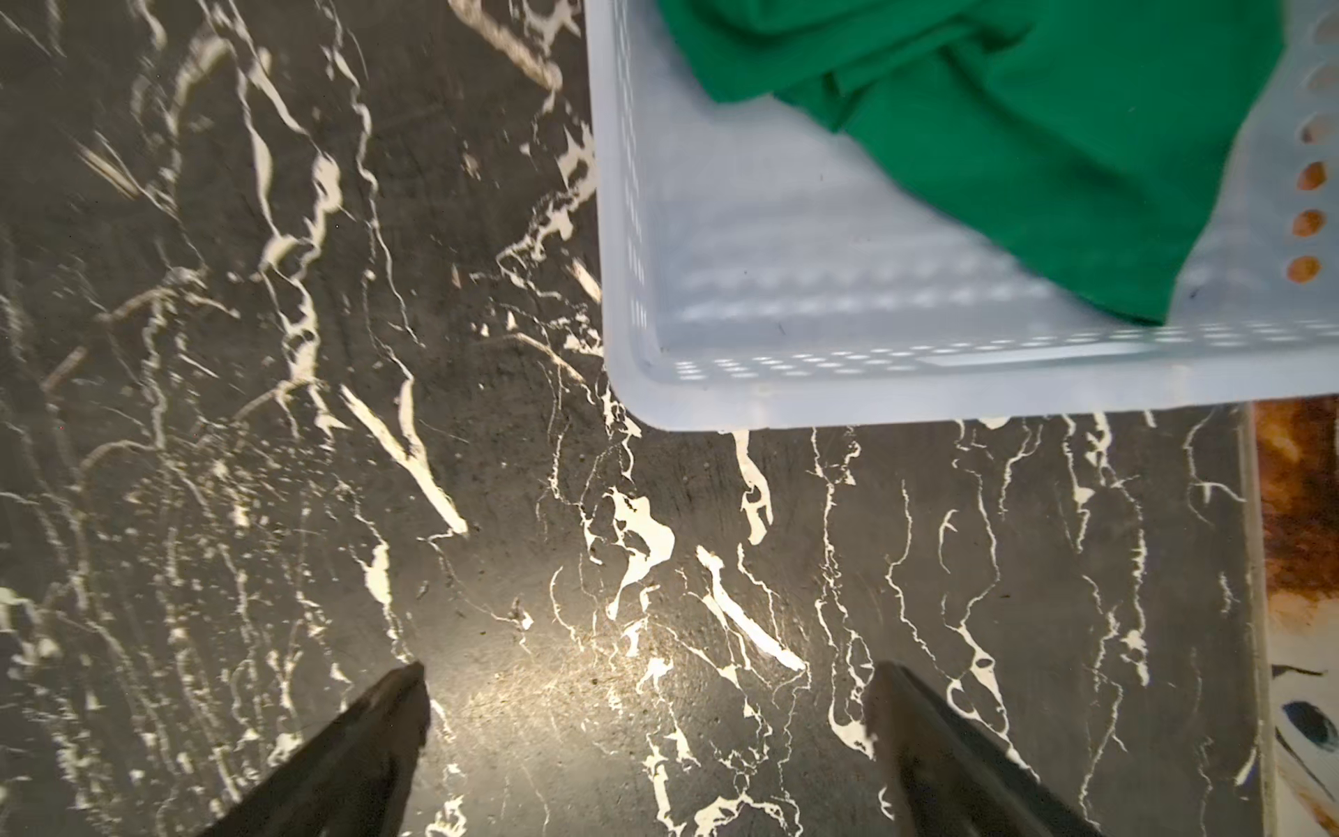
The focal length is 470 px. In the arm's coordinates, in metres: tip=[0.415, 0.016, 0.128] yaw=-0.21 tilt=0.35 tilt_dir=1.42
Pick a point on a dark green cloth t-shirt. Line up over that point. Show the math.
Dark green cloth t-shirt: pixel (1053, 117)
Spot straight below the gripper: (658, 513)
Gap right in the picture ≈ 0.147 m
Gap up in the picture ≈ 0.149 m
Picture right, in the arm's axes = (cos(yaw), sin(yaw)) = (cos(-0.21), sin(-0.21)) = (0.978, -0.208)
Picture up, in the arm's axes = (-sin(yaw), cos(yaw)) = (0.208, 0.978)
Move = gap right × picture right + gap up × picture up = 0.147 × (0.978, -0.208) + 0.149 × (0.208, 0.978) = (0.175, 0.115) m
Target = tip + move = (0.415, 0.016) + (0.175, 0.115) = (0.590, 0.131) m
Length of the move = √(0.175² + 0.115²) = 0.209 m
Already lined up (within 0.02 m)? 0.209 ≥ 0.02, so no
